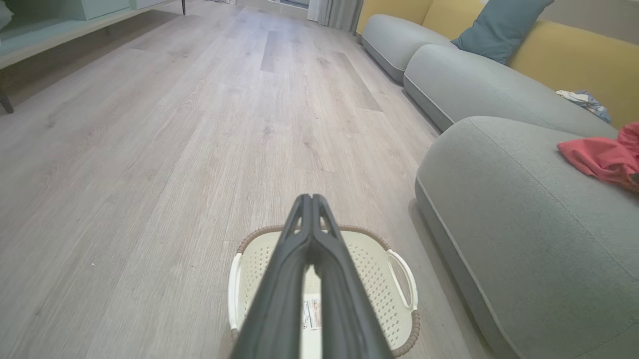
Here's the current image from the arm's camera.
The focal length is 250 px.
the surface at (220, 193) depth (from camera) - 69 cm
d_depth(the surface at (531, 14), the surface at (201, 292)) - 97 cm
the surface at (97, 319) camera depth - 41 cm
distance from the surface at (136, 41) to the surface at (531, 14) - 246 cm
